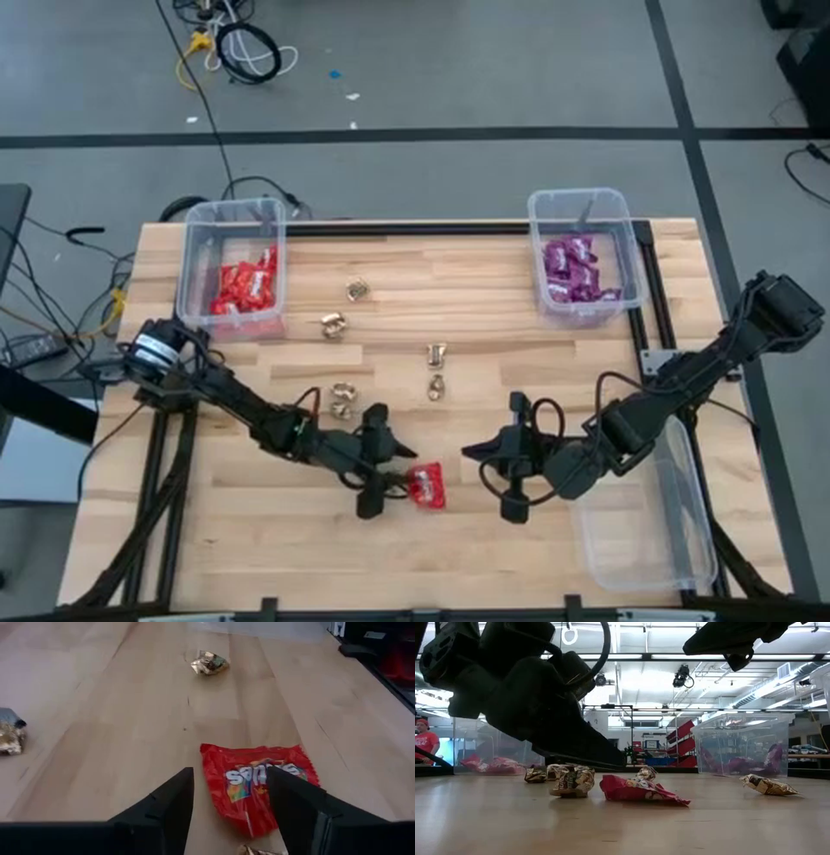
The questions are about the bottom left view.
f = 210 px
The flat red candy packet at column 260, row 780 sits 2.6 cm from the gripper's fingertips.
